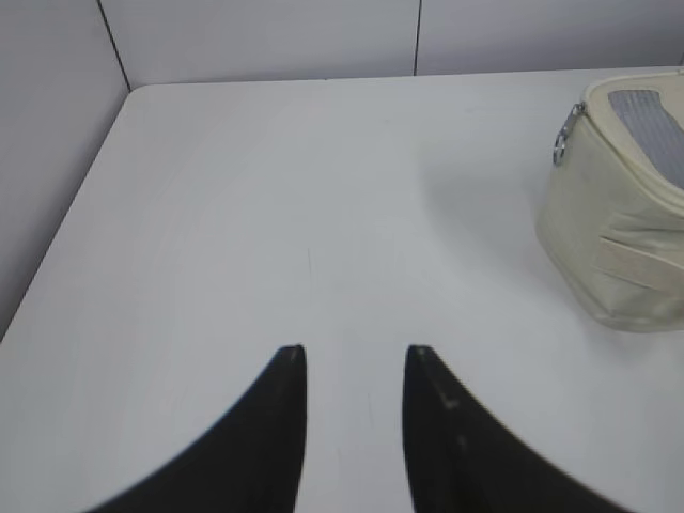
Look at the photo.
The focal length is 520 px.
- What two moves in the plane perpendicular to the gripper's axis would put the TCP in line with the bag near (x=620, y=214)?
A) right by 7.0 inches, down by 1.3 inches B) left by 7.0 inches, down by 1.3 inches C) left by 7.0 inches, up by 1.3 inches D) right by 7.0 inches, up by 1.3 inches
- A) right by 7.0 inches, down by 1.3 inches
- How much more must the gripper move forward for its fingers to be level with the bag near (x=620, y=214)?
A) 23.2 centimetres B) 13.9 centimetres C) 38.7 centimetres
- A) 23.2 centimetres
